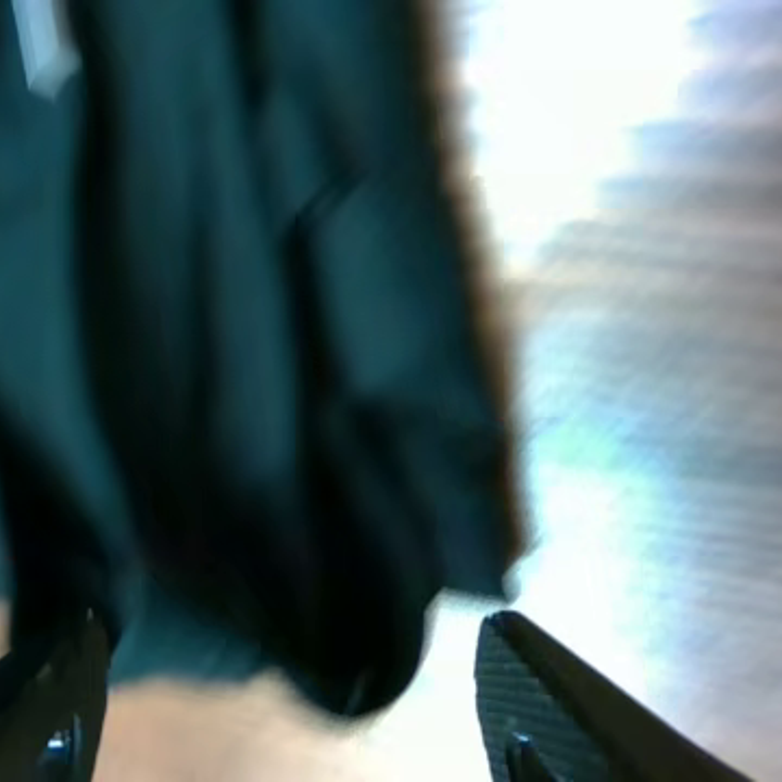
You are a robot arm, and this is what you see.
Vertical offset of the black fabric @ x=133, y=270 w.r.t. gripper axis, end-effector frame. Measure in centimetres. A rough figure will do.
up by 2
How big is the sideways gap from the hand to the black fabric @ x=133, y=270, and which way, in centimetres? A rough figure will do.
left by 4
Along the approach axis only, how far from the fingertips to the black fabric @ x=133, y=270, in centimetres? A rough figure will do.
11
